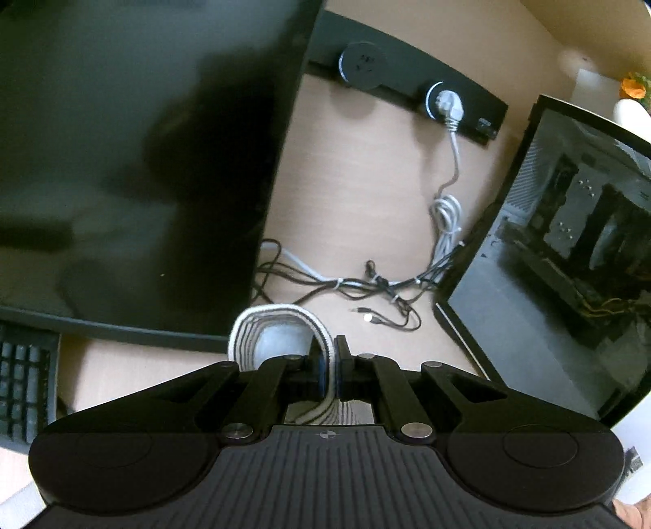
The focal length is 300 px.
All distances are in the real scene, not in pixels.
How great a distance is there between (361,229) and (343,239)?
0.03 metres

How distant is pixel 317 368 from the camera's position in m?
0.10

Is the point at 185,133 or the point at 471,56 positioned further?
the point at 471,56

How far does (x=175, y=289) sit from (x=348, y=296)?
307 millimetres

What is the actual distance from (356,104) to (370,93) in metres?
0.02

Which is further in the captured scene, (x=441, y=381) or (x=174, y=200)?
(x=174, y=200)

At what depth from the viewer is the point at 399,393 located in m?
0.08

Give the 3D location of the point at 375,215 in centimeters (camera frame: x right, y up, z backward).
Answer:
(7.5, 8.4, -43.9)

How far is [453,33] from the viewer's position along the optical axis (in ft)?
0.94

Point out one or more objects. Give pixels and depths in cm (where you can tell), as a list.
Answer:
- monitor (122,163): 13.6 cm
- cables (366,285)
- desk (366,195): 41.7 cm
- PC case (549,265): 31.2 cm

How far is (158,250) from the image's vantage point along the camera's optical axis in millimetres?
170

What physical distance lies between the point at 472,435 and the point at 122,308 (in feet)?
0.72

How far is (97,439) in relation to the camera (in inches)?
1.77

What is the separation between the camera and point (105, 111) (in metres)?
0.12

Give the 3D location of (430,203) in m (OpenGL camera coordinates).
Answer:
(0.166, 0.108, -0.449)

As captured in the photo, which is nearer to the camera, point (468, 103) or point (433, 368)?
point (433, 368)

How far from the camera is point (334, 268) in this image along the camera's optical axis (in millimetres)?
478

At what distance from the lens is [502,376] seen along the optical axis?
356 mm
